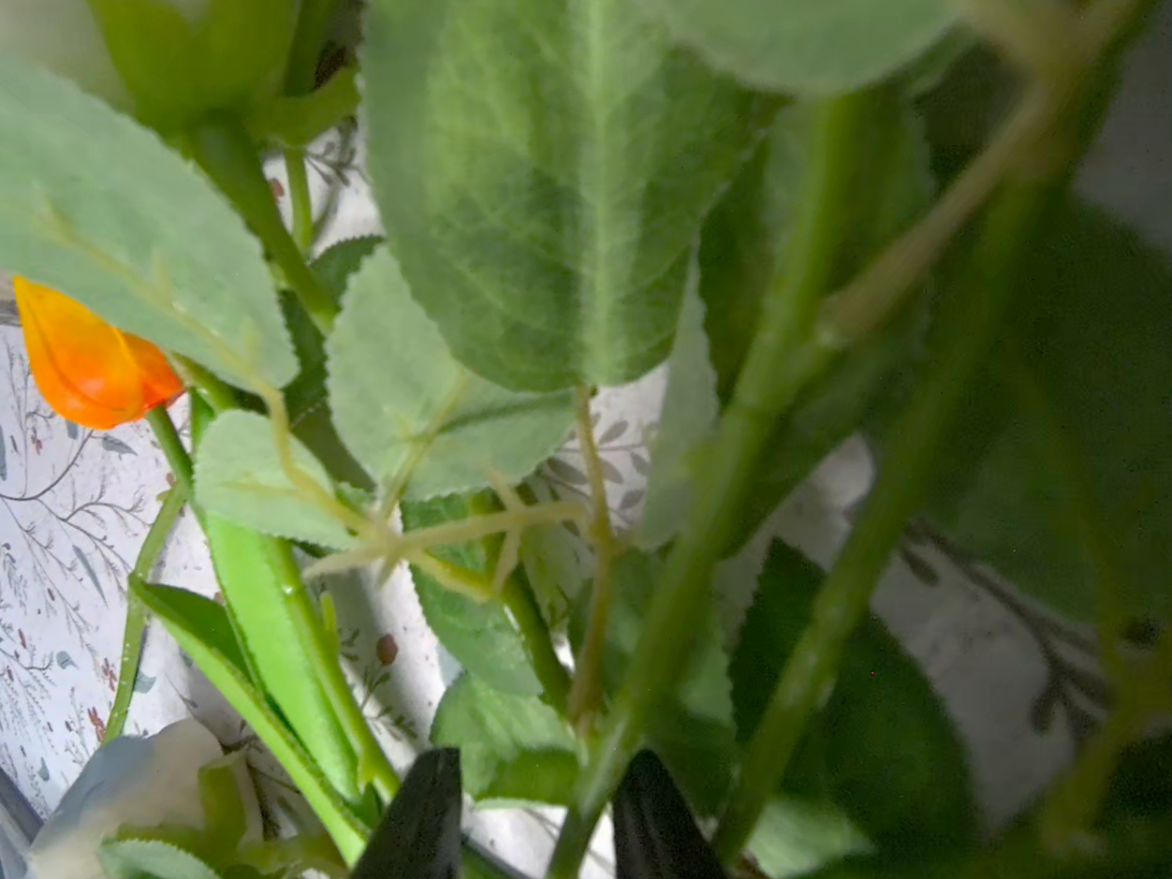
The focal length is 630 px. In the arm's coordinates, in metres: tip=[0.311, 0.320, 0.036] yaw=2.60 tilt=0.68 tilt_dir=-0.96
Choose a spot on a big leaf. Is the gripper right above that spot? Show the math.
Big leaf: pixel (560, 144)
Going straight down, the gripper lands at: (580, 745)
Gap right in the picture: about 0.009 m (measured in the arm's xy plane; from this camera angle, the point appears left of the landing spot)
Gap up in the picture: about 0.081 m
Picture right, in the arm's axes = (cos(yaw), sin(yaw)) = (cos(2.60), sin(2.60)) = (-0.857, 0.516)
Picture up, in the arm's axes = (-sin(yaw), cos(yaw)) = (-0.516, -0.857)
Move = gap right * picture right + gap up * picture up = 0.009 * (-0.857, 0.516) + 0.081 * (-0.516, -0.857) = (-0.050, -0.065) m
Goal = tip + move = (0.311, 0.320) + (-0.050, -0.065) = (0.261, 0.255) m
Length of the move = sqrt((-0.050)^2 + (-0.065)^2) = 0.082 m
Lined up (within 0.02 m)? 0.082 >= 0.02, so no
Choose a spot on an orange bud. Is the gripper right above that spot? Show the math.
Orange bud: pixel (104, 374)
Going straight down, the gripper lands at: (580, 745)
Gap right in the picture: about -0.109 m
Gap up in the picture: about 0.050 m
Picture right, in the arm's axes = (cos(yaw), sin(yaw)) = (cos(2.60), sin(2.60)) = (-0.857, 0.516)
Picture up, in the arm's axes = (-sin(yaw), cos(yaw)) = (-0.516, -0.857)
Move = gap right * picture right + gap up * picture up = -0.109 * (-0.857, 0.516) + 0.050 * (-0.516, -0.857) = (0.068, -0.099) m
Goal = tip + move = (0.311, 0.320) + (0.068, -0.099) = (0.379, 0.221) m
Length of the move = sqrt(0.068^2 + (-0.099)^2) = 0.120 m
Lined up (within 0.02 m)? 0.120 >= 0.02, so no
